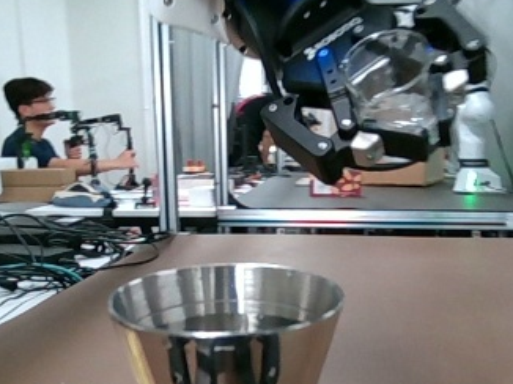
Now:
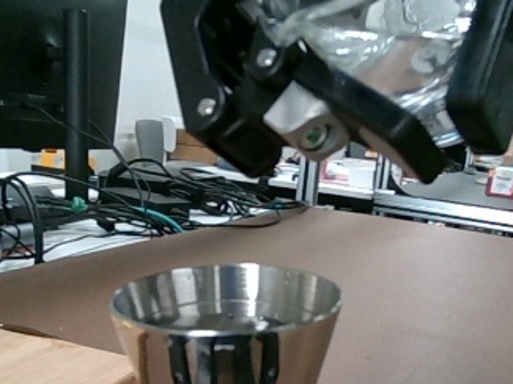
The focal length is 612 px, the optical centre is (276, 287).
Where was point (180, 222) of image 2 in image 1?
[74, 270]
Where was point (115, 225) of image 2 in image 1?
[18, 284]
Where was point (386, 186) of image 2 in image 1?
[226, 202]
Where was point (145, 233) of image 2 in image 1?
[50, 286]
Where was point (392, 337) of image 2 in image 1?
hidden
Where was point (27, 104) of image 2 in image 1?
out of view
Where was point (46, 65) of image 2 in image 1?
out of view
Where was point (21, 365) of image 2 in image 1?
out of view
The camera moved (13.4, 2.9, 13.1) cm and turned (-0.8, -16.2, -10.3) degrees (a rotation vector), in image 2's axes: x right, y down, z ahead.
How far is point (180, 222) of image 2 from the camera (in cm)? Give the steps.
Same point in image 1: (74, 270)
Lens distortion: small
With the camera's turn undone = (74, 270) rotated by (0.8, 16.2, 10.3) degrees = (260, 243)
Disparity in x = 260 - 180 = 80 px
Pixels from centre = 260 - 276 = -16 px
Depth = (focal length * move right - pixels from centre * move ahead) / disparity = (612 * 13.4 - (-16) * 13.1) / 80 = (8200.8 - (-209.6)) / 80 = 8410.4 / 80 = 105.1 cm
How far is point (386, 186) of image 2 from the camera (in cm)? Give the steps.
Same point in image 1: (226, 202)
Lens distortion: small
With the camera's turn undone = (226, 202) rotated by (0.8, 16.2, 10.3) degrees = (417, 200)
Disparity in x = 417 - 386 = 31 px
Pixels from centre = 417 - 276 = 141 px
Depth = (focal length * move right - pixels from centre * move ahead) / disparity = (612 * 13.4 - 141 * 13.1) / 31 = (8200.8 - 1847.1) / 31 = 6353.7 / 31 = 205.0 cm
